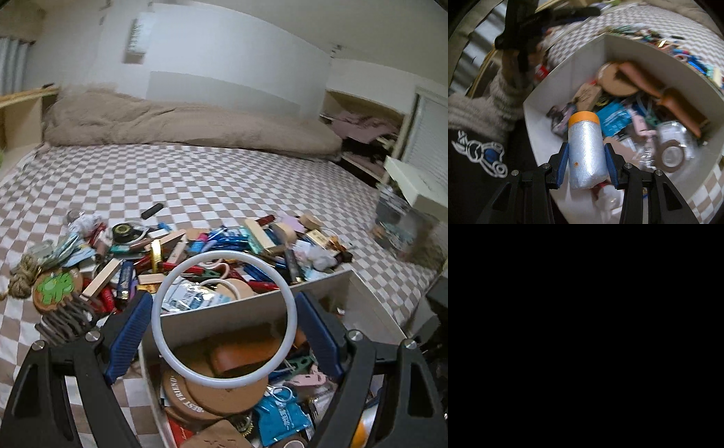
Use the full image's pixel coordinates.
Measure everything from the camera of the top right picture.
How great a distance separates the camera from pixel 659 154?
117 mm

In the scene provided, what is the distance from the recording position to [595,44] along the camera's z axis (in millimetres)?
209

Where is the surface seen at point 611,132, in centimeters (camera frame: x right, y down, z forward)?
(4.7, 2.7, 20.2)

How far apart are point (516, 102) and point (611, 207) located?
0.286 meters

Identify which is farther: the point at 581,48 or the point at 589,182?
the point at 581,48

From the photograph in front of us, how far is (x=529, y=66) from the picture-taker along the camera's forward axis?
6.12 inches

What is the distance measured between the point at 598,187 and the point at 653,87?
21.9 centimetres

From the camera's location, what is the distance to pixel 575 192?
14.3cm

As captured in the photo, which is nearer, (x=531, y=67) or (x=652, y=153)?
(x=652, y=153)

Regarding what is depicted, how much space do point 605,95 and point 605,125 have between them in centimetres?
7.2

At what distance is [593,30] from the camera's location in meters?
0.435

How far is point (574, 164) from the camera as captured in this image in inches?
3.93

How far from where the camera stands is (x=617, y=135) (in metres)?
0.199

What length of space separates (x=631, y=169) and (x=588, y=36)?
576 millimetres

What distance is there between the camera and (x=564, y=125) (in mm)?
226

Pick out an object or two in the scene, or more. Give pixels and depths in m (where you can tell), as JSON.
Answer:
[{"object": "fuzzy sleeve", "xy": [482, 107]}, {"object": "blue packet", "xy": [613, 121], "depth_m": 0.205}]

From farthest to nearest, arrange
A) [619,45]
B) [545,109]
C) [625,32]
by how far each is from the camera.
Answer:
[625,32], [545,109], [619,45]

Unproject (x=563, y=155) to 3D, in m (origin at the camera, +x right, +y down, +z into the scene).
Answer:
(-0.021, 0.034, 0.093)
